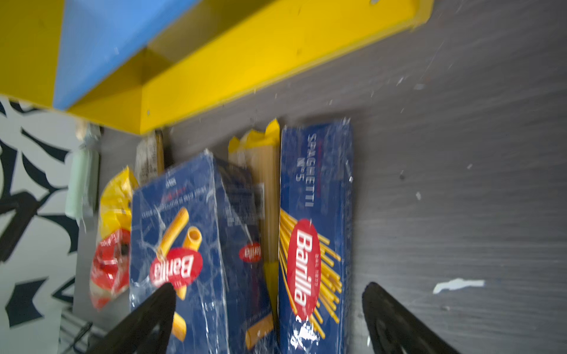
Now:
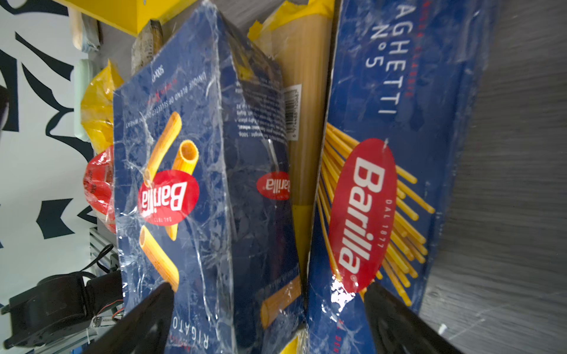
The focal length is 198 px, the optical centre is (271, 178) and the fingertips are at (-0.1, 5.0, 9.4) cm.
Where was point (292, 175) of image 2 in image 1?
[262, 243]
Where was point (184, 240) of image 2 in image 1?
[191, 297]
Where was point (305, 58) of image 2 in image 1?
[265, 168]
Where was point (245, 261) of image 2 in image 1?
[234, 304]
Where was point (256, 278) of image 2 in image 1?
[241, 315]
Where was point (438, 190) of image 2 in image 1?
[340, 247]
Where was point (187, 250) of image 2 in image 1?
[193, 303]
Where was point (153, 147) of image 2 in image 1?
[165, 231]
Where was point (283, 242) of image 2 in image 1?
[258, 289]
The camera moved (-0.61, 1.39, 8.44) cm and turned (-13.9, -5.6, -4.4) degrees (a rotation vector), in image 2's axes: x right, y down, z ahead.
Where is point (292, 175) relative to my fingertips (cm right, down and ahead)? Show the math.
Match in image 1: (262, 243)
Lens distortion: small, but non-square pixels can throw off triangulation
Estimated depth ≈ 15.6 cm
Right of the camera = (x − centre x) × depth / focal length = (292 − 271) × 15.6 / 198 = 1.7 cm
Down from the camera = (y − centre y) × depth / focal length = (175 − 178) × 15.6 / 198 = -0.2 cm
From the fingertips = (right, down, depth) − fingertips = (1.7, -0.2, 15.6) − (-0.1, 5.0, 9.4) = (1.8, -5.2, 6.2) cm
Would closing now pinch that exact spot? no
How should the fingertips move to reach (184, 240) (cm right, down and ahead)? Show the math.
Match in image 1: (191, 297)
Lens distortion: small
With the camera's turn undone = (191, 297) rotated by (13.9, 5.6, 4.4) degrees = (213, 232)
Shift in x = 213 − 184 = 29 px
Pixels from centre = 213 − 271 = -58 px
Depth = (focal length × move right − pixels from centre × move ahead) / shift = (198 × (-0.61) − (-58) × 8.44) / 29 = (-120.78 − (-489.52)) / 29 = 368.74 / 29 = 12.7 cm
Right of the camera ≈ -5.6 cm
Down from the camera ≈ 3.7 cm
From the fingertips = (right, down, depth) − fingertips = (-5.6, 3.7, 12.7) − (-0.1, 5.0, 9.4) = (-5.5, -1.3, 3.3) cm
Would closing now pinch that exact spot? no
